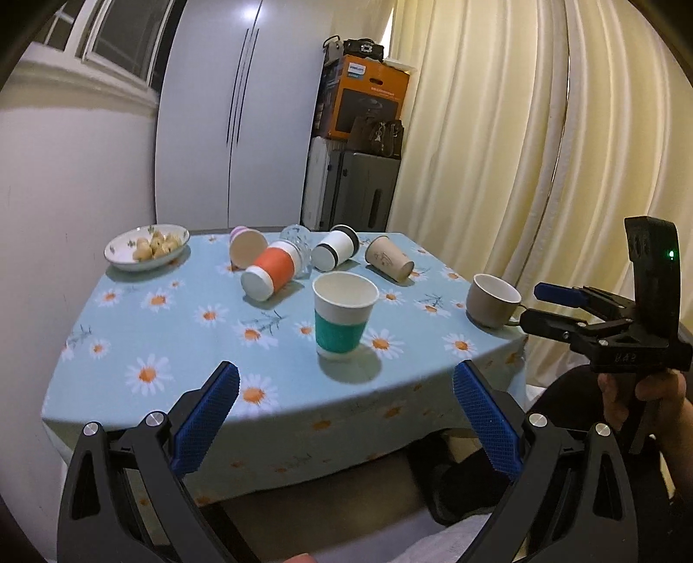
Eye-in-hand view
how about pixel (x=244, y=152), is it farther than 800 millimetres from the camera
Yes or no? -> Yes
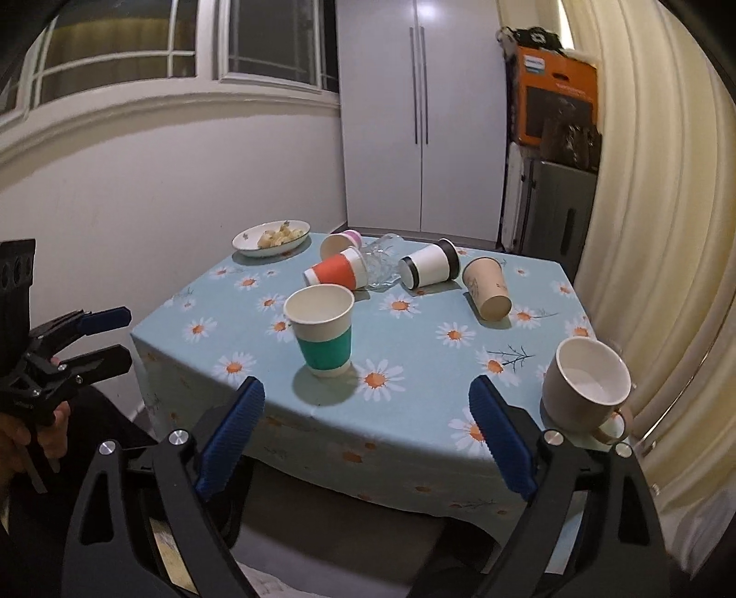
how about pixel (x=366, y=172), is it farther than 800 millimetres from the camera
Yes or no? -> Yes
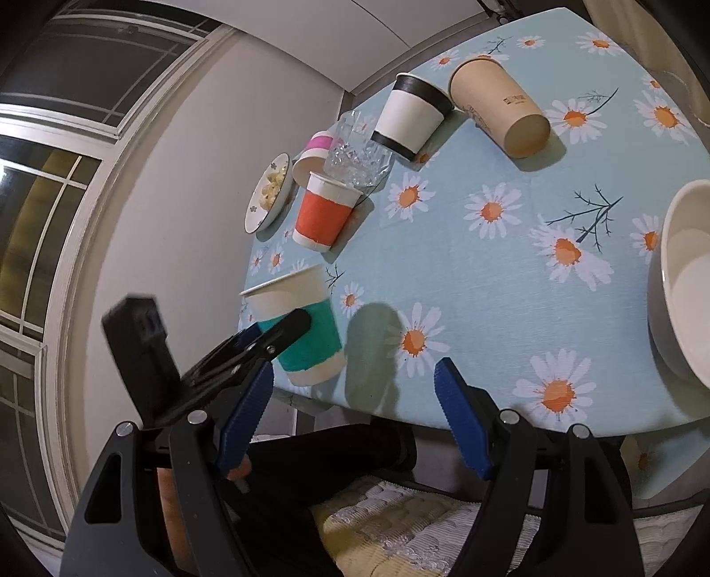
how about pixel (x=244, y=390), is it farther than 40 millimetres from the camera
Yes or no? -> Yes
